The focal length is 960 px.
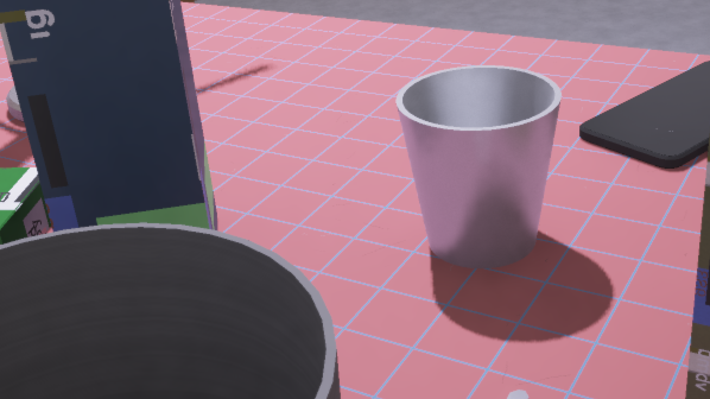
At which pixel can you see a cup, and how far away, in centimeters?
[481,165], 44.1 centimeters

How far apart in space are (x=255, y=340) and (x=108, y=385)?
0.236ft

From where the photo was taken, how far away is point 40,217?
21.26 inches

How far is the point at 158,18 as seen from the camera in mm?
414

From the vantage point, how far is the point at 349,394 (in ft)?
1.33

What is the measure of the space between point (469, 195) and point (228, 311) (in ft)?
0.48

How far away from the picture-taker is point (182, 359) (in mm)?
376

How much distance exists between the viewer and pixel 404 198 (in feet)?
1.80

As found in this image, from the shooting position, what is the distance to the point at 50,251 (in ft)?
1.16

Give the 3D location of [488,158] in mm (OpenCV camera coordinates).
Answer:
(61, -19, 438)

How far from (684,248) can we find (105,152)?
11.21 inches

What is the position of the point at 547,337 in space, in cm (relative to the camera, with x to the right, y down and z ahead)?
(8.5, 6.1, 42.7)

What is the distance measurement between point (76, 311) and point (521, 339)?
0.627 ft

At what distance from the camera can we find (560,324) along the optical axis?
1.425 ft

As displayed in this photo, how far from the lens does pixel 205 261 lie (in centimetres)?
34.9
